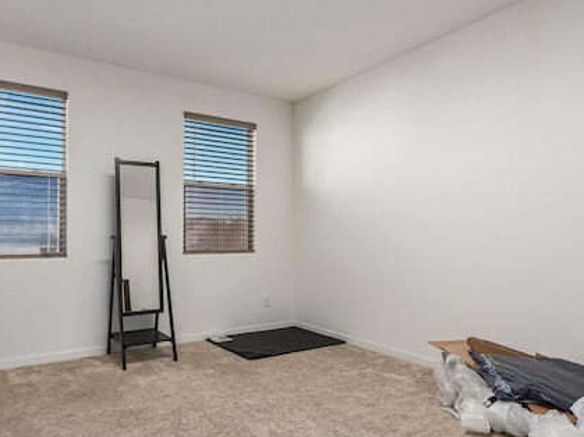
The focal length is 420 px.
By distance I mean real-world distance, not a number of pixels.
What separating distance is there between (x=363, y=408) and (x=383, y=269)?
1597mm

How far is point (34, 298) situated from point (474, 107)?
392 centimetres

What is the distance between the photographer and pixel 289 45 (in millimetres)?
3691

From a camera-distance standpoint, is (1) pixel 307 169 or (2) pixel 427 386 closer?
(2) pixel 427 386

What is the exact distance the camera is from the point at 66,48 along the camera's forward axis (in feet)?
11.4

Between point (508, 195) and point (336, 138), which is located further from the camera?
point (336, 138)

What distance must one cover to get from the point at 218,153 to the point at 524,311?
126 inches

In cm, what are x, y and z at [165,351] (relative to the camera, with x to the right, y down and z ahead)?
(-122, 128, 386)

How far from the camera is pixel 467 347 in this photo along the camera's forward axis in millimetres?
3158

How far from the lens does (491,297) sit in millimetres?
3317

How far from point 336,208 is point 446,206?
4.11ft

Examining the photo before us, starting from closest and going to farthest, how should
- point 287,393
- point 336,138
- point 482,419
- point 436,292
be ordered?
point 482,419 → point 287,393 → point 436,292 → point 336,138

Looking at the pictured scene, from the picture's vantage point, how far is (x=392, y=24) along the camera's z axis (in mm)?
3444

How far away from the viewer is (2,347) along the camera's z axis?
3150 mm

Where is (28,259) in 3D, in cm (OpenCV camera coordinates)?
(-226, 35, 332)

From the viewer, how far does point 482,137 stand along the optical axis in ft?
11.3

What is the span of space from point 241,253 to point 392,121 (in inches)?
81.7

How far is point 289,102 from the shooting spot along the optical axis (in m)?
5.22

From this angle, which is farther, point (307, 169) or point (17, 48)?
point (307, 169)

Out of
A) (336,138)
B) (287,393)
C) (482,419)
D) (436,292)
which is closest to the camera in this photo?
(482,419)

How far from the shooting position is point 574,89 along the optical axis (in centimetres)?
296

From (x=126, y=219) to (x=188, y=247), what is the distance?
0.81 meters

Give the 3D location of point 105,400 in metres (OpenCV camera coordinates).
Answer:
(-1.27, 1.23, 2.65)
